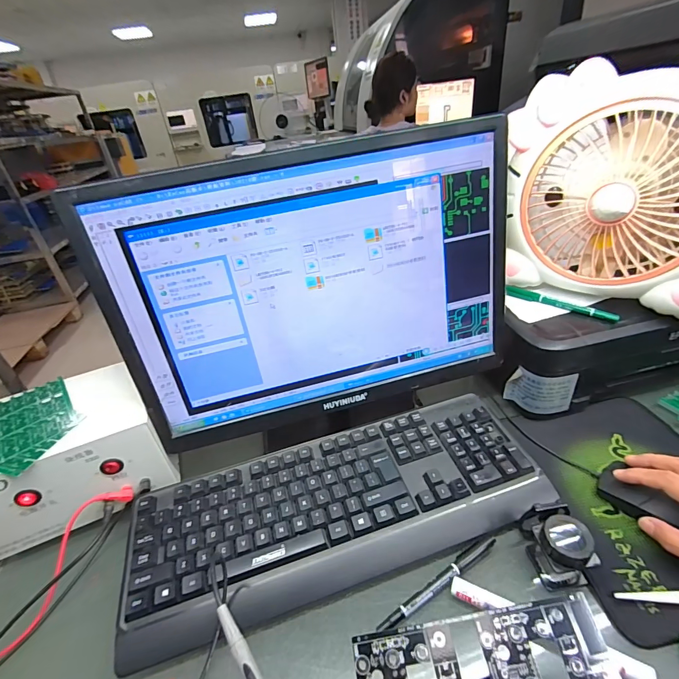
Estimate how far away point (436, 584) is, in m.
0.336
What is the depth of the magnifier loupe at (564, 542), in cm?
33.5
